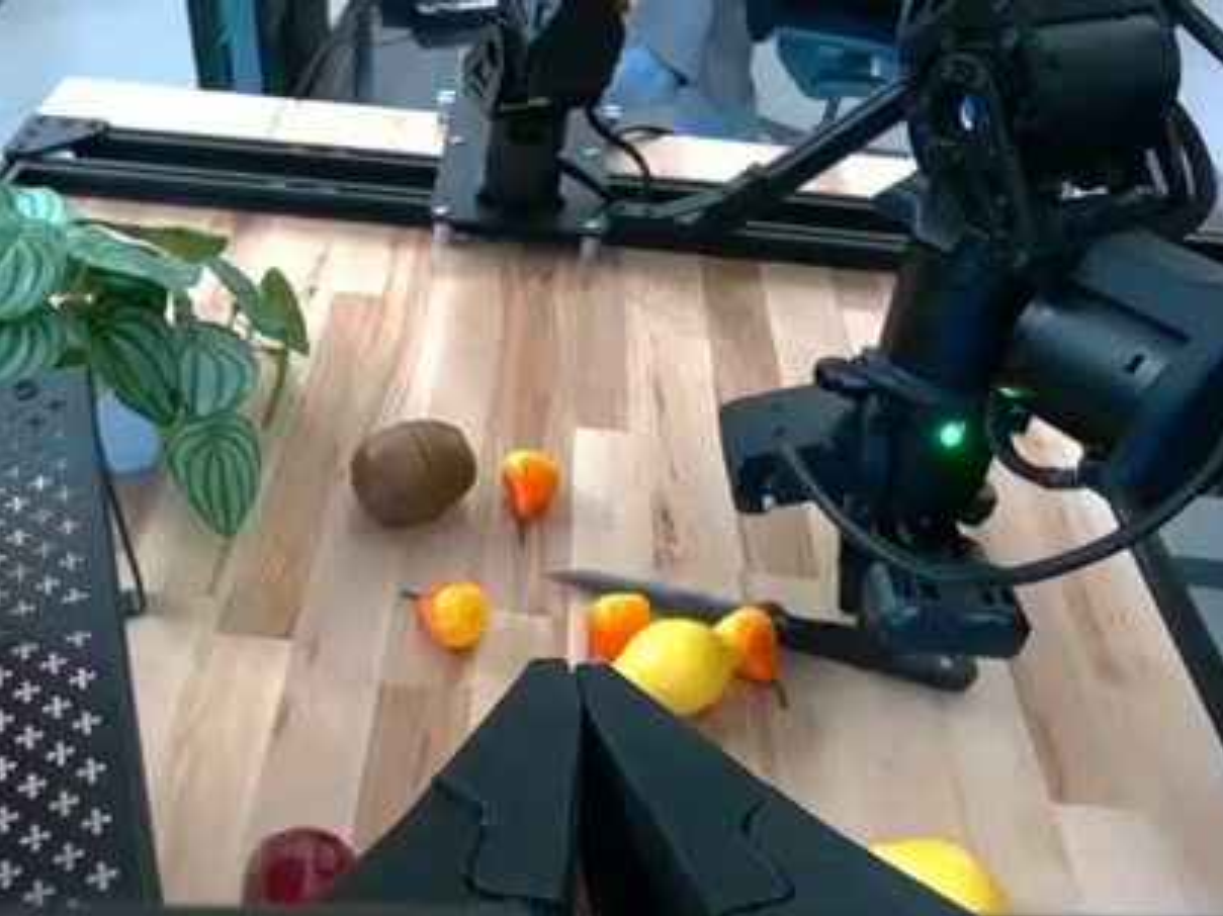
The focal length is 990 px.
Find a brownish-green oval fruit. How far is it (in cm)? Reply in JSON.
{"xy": [414, 468], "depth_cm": 50.4}
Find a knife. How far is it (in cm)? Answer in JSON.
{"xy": [833, 641], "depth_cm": 48.1}
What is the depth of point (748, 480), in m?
0.41
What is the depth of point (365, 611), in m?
0.49
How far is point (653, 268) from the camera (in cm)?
70.9
